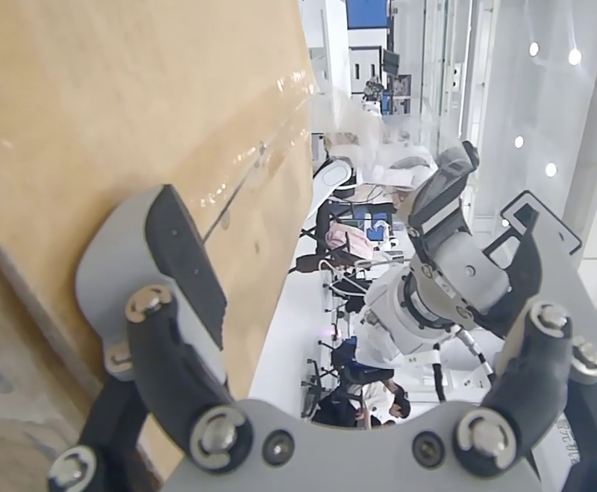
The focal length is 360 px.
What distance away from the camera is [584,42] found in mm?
5814

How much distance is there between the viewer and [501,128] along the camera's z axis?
746.8 cm

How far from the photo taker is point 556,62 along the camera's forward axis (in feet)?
20.391

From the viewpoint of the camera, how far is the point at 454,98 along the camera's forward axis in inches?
310.98

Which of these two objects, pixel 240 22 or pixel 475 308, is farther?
pixel 475 308

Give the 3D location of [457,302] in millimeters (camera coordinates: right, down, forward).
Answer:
(115, 42, 254)

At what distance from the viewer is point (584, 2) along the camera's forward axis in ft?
18.189

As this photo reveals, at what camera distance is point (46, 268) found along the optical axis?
0.087 meters

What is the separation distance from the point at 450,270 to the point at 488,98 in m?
8.983

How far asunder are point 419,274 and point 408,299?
0.042m

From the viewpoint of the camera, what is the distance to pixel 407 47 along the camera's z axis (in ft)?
25.617

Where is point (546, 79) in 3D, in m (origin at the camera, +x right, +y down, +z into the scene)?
(5.185, -3.472, 6.408)

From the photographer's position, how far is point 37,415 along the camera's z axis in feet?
0.366

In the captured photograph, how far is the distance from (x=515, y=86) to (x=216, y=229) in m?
9.104

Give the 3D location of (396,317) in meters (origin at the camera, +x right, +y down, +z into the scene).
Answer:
(0.094, 0.069, 0.342)

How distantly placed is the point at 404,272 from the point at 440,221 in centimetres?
10.4

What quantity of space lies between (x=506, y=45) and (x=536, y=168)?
2.845 meters

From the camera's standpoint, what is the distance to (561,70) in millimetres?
6213
